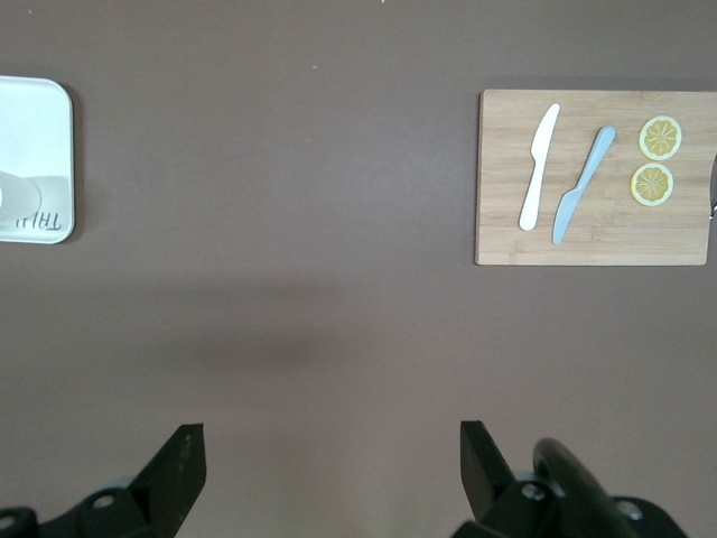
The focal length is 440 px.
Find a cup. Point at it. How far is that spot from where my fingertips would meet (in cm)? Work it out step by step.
Where the fingertips would meet: pixel (332, 428), depth ≈ 16.4 cm
Cup: pixel (20, 198), depth ≈ 59.6 cm
Ahead = object depth − fingertip depth = 59.6 − 16.4 = 43.2 cm
Right of the fingertips ≈ -46.2 cm
Down from the fingertips ≈ -15.9 cm
Straight-line distance = √(ahead² + right² + down²) = √(43.2² + (-46.2)² + (-15.9)²) = 65.2 cm
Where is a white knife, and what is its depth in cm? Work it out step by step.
Position in the image: (541, 142)
Opposite edges: (524, 228), (550, 107)
Apparent size = √((550 − 524)² + (228 − 107)²) = 124 px
Physical size ≈ 16.9 cm
Depth = focal length × physical size ÷ apparent size = 440 × 16.9 ÷ 124 = 60.0 cm
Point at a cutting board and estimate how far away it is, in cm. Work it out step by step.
Position in the image: (613, 230)
Opposite edges: (595, 265), (597, 91)
Apparent size = √((597 − 595)² + (265 − 91)²) = 174 px
Physical size ≈ 23.9 cm
Depth = focal length × physical size ÷ apparent size = 440 × 23.9 ÷ 174 = 60.4 cm
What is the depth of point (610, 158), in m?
0.60
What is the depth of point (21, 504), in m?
0.66
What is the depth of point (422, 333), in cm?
63.5
